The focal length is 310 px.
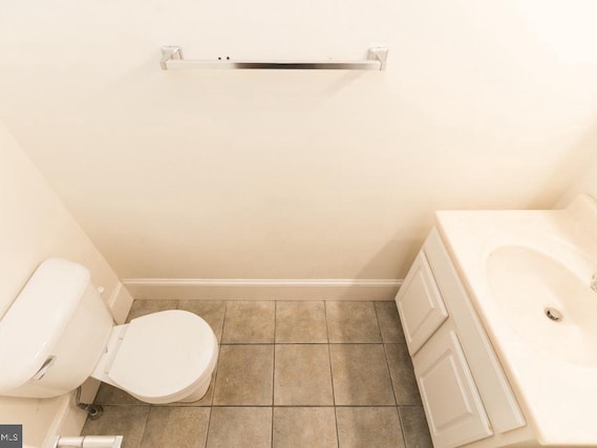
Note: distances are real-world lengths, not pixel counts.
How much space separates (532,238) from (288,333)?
1171mm

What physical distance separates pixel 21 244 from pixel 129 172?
1.39 ft

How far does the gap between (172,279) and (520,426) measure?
1.53 m

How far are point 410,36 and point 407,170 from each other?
461mm

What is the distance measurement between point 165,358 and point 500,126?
1455 mm

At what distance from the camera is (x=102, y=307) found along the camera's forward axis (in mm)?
1190

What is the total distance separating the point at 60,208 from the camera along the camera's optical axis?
122 centimetres

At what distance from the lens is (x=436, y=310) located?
1.19 metres

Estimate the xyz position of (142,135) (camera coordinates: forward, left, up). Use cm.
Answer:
(103, 52, 29)

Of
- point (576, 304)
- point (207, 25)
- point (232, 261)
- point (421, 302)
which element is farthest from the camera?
point (232, 261)

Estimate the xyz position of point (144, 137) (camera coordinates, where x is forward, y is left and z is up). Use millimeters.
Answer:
(1032, 519, 289)

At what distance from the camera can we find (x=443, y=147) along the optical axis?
1.10m

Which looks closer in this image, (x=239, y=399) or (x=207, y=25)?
(x=207, y=25)

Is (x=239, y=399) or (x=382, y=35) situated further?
(x=239, y=399)

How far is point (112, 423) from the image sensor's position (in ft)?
4.55

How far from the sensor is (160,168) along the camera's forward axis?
44.5 inches

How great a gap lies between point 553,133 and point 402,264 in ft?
2.65

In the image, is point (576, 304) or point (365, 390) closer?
point (576, 304)

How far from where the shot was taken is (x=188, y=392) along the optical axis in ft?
3.85

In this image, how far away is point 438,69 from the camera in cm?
90

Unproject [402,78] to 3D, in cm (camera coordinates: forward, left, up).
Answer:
(92, -30, 42)

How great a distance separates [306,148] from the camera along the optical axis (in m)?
1.09

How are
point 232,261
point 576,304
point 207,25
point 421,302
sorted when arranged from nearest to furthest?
point 207,25, point 576,304, point 421,302, point 232,261
